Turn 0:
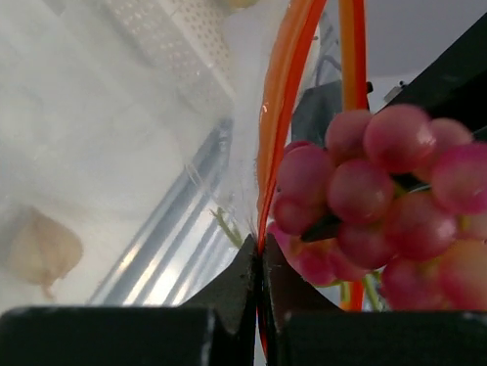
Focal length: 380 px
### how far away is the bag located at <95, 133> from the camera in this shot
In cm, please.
35.5

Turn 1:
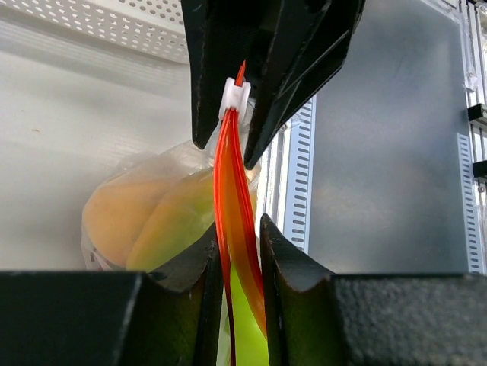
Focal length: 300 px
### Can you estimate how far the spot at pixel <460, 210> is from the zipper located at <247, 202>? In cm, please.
56.4

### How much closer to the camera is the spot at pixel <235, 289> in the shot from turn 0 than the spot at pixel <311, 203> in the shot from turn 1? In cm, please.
31.2

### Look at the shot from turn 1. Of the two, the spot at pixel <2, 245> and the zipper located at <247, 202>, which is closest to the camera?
zipper located at <247, 202>

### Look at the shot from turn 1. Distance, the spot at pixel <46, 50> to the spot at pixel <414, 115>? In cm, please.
56.3

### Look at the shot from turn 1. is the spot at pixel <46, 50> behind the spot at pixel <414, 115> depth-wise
no

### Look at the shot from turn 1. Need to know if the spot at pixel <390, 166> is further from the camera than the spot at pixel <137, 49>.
yes

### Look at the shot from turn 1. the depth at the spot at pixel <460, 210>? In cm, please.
53.5

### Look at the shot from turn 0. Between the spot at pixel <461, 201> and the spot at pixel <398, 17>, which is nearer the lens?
spot at pixel <461, 201>

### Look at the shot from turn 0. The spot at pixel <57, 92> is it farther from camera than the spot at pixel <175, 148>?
no

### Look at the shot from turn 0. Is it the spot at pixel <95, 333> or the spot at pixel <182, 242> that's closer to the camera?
spot at pixel <95, 333>

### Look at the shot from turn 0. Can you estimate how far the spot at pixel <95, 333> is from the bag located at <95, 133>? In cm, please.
34.9

